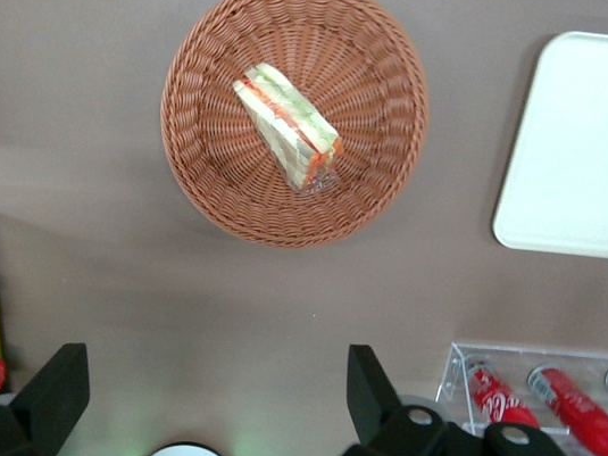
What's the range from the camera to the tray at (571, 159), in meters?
Roughly 0.545 meters from the viewpoint.
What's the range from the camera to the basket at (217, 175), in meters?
Roughly 0.544 meters from the viewpoint.
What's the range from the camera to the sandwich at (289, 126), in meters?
Roughly 0.434 meters from the viewpoint.
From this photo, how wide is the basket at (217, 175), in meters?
Close to 0.294 meters.
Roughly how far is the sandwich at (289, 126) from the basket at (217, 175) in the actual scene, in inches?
~5.6 inches
